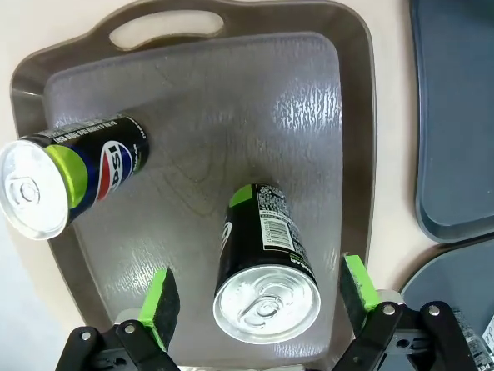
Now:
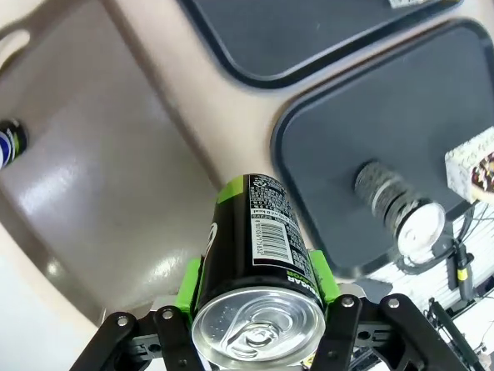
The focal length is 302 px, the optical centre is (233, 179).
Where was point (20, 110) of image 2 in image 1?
[151, 115]
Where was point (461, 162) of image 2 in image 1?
out of view
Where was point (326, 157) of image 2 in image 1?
[429, 299]
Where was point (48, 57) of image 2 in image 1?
[234, 73]
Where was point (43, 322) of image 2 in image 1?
[34, 328]
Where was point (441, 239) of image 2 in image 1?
hidden
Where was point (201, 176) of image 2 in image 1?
[329, 286]
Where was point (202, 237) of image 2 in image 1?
hidden
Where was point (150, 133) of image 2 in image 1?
[310, 229]
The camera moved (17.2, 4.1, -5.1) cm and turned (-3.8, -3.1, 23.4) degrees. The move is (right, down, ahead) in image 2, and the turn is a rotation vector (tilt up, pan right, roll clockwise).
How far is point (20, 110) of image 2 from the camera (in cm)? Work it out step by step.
Same point in image 1: (151, 115)
Lens distortion: too large to triangulate
Estimated depth ≈ 27.8 cm
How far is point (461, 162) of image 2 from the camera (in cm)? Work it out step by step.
Same point in image 1: out of view, so can't triangulate
Estimated depth ≈ 29.8 cm
